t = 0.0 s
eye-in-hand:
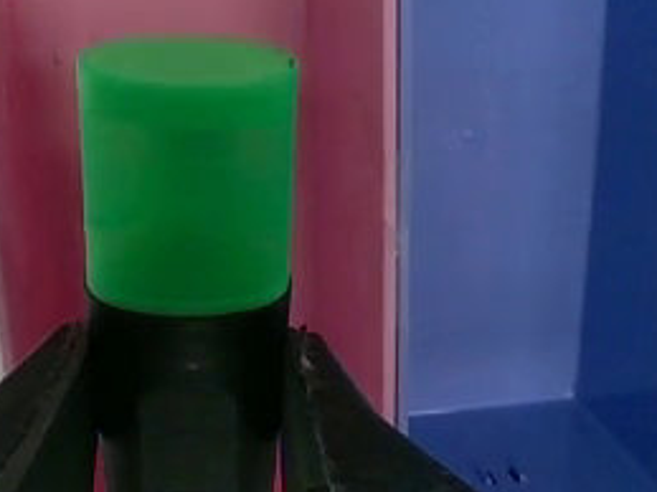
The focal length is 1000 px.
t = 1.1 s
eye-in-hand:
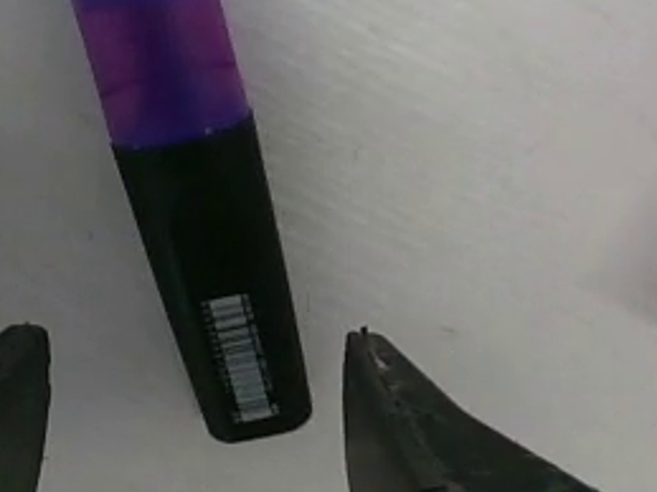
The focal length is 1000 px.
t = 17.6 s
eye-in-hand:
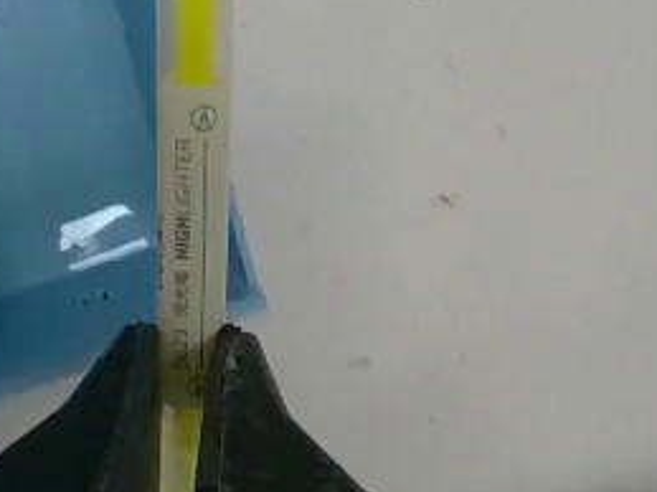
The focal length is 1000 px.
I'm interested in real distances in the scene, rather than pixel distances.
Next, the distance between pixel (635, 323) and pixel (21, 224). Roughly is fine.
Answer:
9 inches
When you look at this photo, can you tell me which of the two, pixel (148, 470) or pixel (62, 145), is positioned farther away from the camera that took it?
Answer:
pixel (62, 145)
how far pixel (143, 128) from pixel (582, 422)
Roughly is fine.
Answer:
8 inches
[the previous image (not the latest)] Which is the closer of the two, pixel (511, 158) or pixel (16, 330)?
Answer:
pixel (16, 330)
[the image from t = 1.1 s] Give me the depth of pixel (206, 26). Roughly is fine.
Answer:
7 inches
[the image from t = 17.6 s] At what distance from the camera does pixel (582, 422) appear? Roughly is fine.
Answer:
15 inches
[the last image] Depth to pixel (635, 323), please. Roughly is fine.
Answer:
15 inches
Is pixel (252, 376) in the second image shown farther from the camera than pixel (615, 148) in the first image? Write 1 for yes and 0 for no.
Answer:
0
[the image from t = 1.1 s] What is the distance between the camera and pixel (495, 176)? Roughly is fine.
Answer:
8 inches
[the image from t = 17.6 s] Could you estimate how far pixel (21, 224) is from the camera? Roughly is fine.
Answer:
11 inches
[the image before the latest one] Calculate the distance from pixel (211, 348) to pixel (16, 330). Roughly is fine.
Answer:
3 inches
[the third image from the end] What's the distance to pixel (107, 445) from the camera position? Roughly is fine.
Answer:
5 inches
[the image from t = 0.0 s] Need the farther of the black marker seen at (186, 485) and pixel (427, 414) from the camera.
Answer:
pixel (427, 414)
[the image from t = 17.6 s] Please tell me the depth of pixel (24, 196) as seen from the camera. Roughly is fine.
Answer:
11 inches
